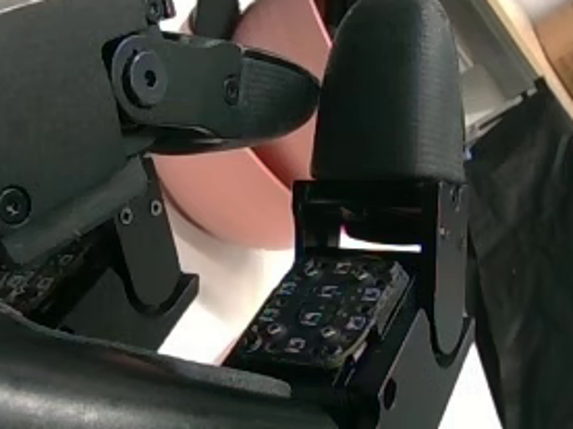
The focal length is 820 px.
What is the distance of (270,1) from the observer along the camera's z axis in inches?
13.77

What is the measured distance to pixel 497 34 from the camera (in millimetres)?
1975

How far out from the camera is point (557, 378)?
943mm

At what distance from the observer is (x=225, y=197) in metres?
0.34

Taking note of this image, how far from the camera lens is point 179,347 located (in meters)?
0.32

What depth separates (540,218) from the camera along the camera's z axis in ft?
3.54

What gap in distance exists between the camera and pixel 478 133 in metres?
1.22

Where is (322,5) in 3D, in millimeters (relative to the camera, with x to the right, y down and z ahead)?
(16, -92, 363)

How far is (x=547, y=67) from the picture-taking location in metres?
2.05

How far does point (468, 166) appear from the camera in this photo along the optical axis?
1.17 m

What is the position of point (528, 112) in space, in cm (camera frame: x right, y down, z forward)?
(35.0, -14.8, 116.7)

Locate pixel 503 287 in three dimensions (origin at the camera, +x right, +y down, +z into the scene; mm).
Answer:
(285, 96, 1058)
